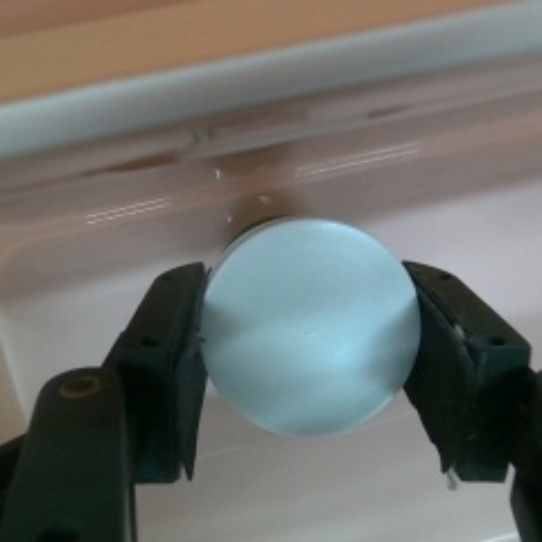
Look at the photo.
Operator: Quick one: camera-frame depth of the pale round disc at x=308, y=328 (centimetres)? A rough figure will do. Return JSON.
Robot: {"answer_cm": 9}
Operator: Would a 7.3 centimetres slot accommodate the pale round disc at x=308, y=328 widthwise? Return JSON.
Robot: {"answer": true}
